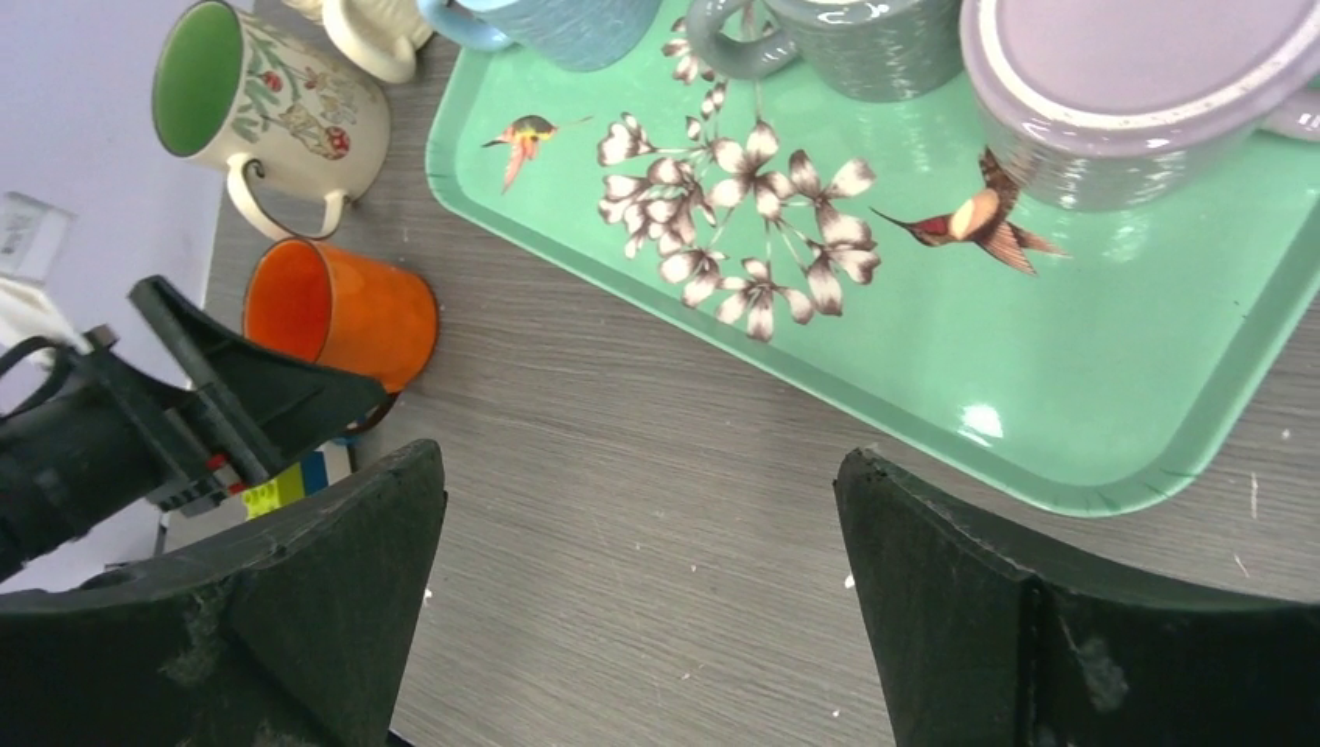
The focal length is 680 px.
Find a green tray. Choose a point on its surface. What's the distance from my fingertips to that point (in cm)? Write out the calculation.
Where the fingertips would meet: pixel (638, 463), depth: about 14.9 cm
Green tray: pixel (1065, 377), depth: about 27.6 cm
Forward = object depth - fingertip depth = 27.6 - 14.9 = 12.7 cm
Right of the fingertips: about 17.4 cm
Down from the fingertips: about -2.0 cm
Total distance = sqrt(forward^2 + right^2 + down^2) = sqrt(12.7^2 + 17.4^2 + (-2.0)^2) = 21.6 cm
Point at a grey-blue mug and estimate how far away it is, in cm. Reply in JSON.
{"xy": [579, 31], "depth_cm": 36.0}
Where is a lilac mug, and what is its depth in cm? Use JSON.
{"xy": [1129, 86], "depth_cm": 19.9}
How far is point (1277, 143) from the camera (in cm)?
24.8
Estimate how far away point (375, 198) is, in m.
0.492
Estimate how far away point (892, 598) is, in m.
0.116
